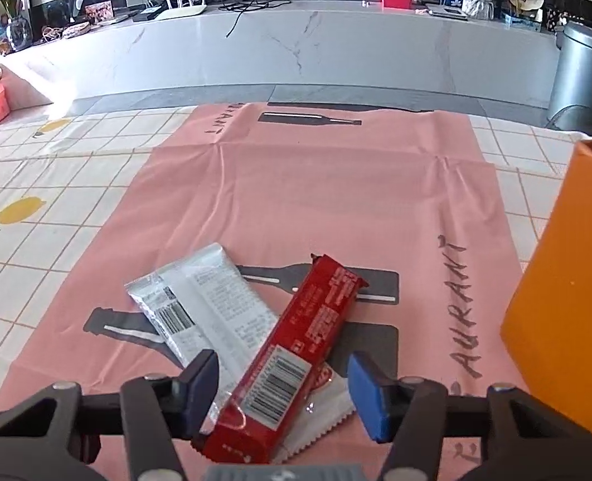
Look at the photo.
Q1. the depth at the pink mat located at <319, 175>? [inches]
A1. 12.8 inches

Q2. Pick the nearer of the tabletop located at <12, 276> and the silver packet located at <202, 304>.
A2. the silver packet

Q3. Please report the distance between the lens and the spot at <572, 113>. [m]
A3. 1.260 meters

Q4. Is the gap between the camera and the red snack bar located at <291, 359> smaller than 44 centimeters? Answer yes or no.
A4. yes

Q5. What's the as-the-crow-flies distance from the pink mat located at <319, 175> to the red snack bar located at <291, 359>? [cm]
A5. 18.0 centimeters

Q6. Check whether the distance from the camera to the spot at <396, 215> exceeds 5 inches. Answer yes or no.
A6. yes

